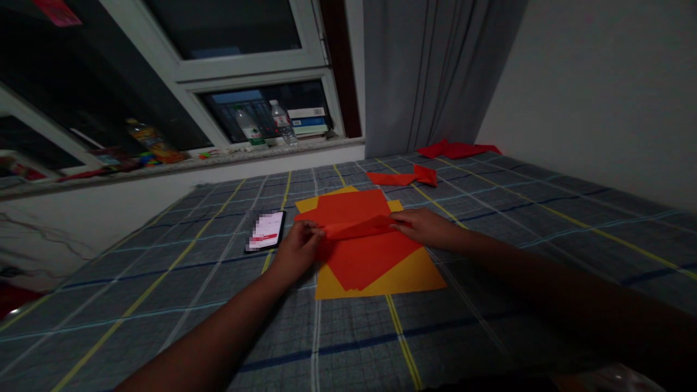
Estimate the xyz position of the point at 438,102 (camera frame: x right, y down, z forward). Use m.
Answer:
(0.350, -0.524, 0.723)

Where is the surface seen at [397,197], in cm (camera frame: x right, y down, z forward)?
(13.2, 0.1, 52.8)

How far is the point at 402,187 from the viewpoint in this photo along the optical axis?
0.575 metres

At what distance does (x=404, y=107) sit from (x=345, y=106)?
24.3cm

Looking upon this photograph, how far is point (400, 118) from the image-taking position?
0.740 m

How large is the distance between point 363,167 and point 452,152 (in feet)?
1.298

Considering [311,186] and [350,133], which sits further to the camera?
[350,133]

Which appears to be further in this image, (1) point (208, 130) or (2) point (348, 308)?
(1) point (208, 130)

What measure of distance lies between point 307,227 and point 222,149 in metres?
0.821

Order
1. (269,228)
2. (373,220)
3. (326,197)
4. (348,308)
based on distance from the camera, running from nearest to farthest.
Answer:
1. (348,308)
2. (373,220)
3. (269,228)
4. (326,197)

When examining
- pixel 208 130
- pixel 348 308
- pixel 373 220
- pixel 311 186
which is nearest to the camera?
pixel 348 308

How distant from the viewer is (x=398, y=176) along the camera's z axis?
1.998 ft

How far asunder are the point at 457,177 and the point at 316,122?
0.660m

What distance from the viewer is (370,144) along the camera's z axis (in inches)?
32.80

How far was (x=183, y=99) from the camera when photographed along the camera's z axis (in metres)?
0.680

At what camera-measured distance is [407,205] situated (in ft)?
1.582

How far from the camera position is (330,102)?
807 millimetres

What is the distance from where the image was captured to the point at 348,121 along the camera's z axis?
759 millimetres

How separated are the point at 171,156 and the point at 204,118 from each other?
25.9 centimetres

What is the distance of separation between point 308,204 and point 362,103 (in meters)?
0.586

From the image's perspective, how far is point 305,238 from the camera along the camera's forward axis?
0.328 meters

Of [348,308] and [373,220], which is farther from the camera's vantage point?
[373,220]

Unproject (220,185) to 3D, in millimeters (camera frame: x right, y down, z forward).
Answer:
(-608, -67, 798)
